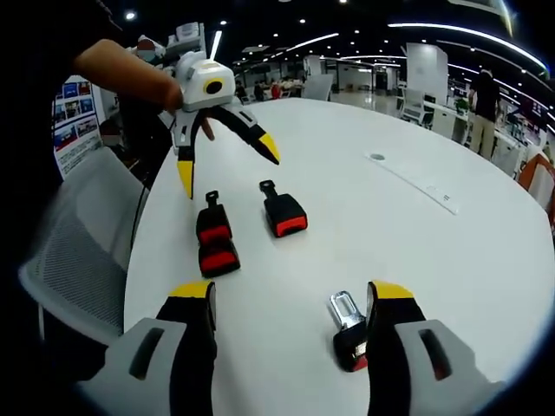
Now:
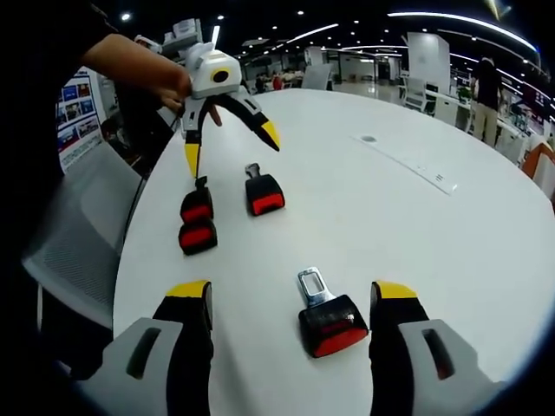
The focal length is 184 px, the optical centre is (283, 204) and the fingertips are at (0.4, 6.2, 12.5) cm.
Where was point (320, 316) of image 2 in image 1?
[357, 338]
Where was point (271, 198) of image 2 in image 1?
[295, 220]
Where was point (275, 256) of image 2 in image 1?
[303, 281]
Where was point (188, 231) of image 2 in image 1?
[208, 255]
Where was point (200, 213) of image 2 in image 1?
[219, 234]
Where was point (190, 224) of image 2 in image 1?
[208, 245]
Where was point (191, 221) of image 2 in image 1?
[209, 242]
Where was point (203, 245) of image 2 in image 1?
[225, 269]
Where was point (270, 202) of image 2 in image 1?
[294, 224]
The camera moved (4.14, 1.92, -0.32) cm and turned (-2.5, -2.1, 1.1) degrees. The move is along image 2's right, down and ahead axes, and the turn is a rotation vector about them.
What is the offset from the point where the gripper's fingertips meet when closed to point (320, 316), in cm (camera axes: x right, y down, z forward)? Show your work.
Same point in image 1: (357, 338)
Lens distortion: too large to triangulate
Estimated depth ≈ 12.4 cm
Right of the camera ≈ 3.0 cm
Down from the camera ≈ 8.9 cm
From the fingertips = (right, down, depth) - fingertips = (3.0, 8.9, 12.4) - (0.4, 6.2, 12.5) = (2.6, 2.7, -0.1) cm
Between the fingers? no
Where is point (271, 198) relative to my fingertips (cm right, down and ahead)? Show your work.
Same point in image 1: (295, 220)
Lens distortion: small
Corrected for the turn = (295, 220) rotated by (2.5, 2.1, -1.1) degrees = (302, 212)
Shift in x = 302 - 271 = 31 px
Pixels from centre = 302 - 283 = 19 px
Depth = (focal length × move right - pixels from centre × move ahead) / shift = (184 × 4.14 - 19 × (-0.32)) / 31 = (761.76 - (-6.08)) / 31 = 767.84 / 31 = 24.8 cm
Right of the camera = (x - centre x) × depth / focal length = (271 - 283) × 24.8 / 184 = -1.6 cm
Down from the camera = (y - centre y) × depth / focal length = (198 - 204) × 24.8 / 184 = -0.8 cm
From the fingertips = (right, down, depth) - fingertips = (-1.6, -0.8, 24.8) - (0.4, 6.2, 12.5) = (-2.0, -7.0, 12.3) cm
Between the fingers? no
